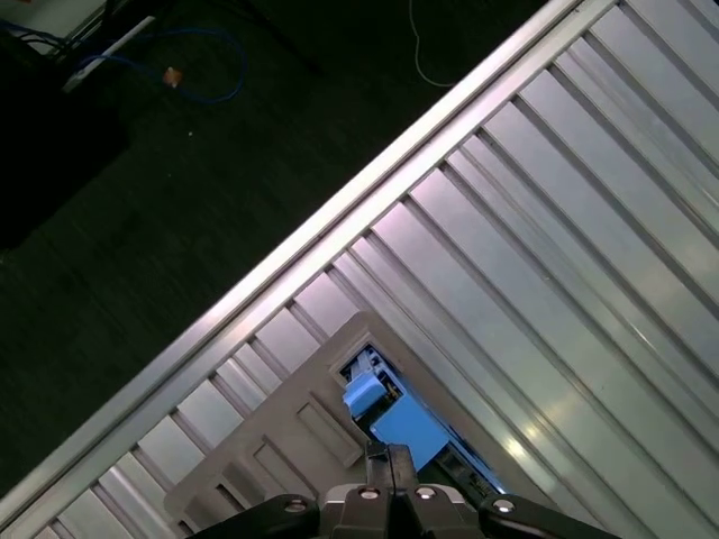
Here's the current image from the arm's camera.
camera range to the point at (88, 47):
1.056 meters.
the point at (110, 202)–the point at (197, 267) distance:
0.286 meters.
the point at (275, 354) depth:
0.335 meters.
